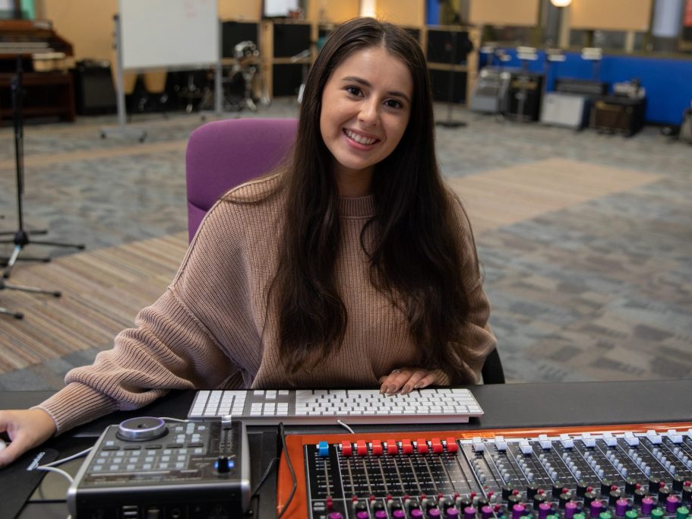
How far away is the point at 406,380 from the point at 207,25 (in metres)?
7.08

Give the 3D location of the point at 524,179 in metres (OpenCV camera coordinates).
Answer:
(1.39, -0.62, 5.81)

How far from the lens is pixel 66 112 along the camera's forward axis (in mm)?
7733

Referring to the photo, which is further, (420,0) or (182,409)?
(420,0)

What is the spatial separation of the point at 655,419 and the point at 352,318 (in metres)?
0.48

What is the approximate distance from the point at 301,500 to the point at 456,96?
9612 millimetres

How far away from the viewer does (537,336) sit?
3.00 metres

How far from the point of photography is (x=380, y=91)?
3.71 ft

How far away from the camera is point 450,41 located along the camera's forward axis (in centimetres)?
932

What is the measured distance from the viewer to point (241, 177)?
1.57 metres

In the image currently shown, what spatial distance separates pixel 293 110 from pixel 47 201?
483cm

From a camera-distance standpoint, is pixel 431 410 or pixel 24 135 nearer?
pixel 431 410

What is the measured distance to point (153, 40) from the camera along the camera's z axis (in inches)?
277

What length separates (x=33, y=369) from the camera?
254 centimetres

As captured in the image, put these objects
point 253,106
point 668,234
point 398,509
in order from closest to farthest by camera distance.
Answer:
point 398,509 → point 668,234 → point 253,106

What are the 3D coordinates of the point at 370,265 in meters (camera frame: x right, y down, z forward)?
(0.04, 0.01, 1.24)

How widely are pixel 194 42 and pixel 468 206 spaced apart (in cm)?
391

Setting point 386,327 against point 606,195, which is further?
point 606,195

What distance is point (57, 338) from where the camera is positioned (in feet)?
9.15

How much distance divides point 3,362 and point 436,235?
6.35ft

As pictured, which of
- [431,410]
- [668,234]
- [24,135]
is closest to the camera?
[431,410]

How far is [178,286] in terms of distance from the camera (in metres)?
1.18

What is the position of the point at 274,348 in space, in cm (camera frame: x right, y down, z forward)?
(-12, 15, 121)
